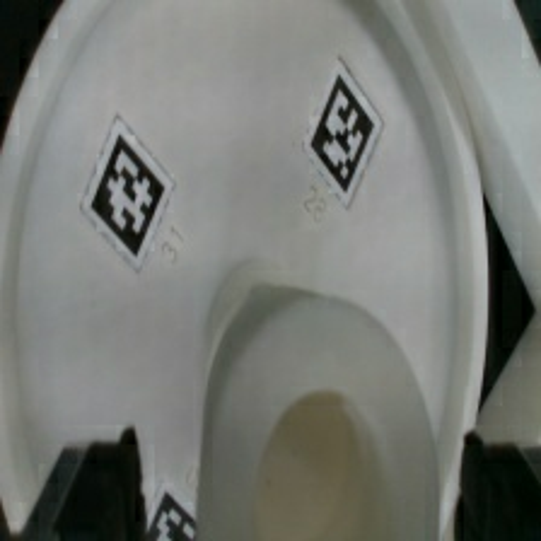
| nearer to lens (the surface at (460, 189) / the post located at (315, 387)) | The post located at (315, 387). |
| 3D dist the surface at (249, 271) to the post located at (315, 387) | 4in. |
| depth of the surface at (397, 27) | 6in. |
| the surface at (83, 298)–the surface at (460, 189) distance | 6in. |
